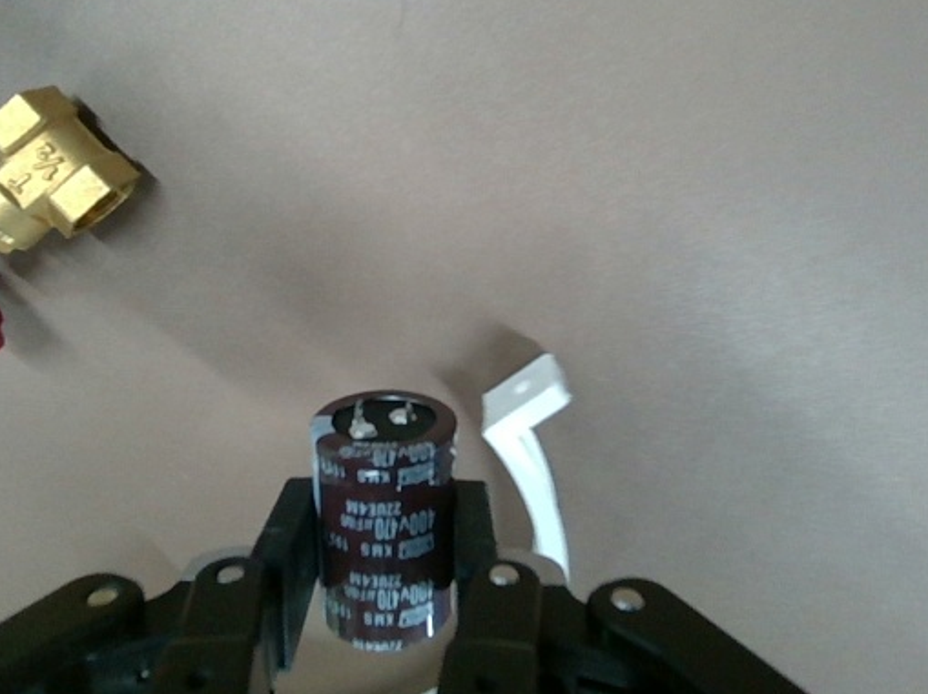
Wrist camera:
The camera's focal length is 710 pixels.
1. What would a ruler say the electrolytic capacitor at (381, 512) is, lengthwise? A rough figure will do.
~54 millimeters
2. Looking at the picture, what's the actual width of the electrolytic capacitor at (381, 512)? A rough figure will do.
~28 millimeters
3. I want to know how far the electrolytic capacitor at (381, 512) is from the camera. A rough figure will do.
~138 millimeters
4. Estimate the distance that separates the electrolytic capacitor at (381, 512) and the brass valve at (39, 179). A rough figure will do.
~126 millimeters
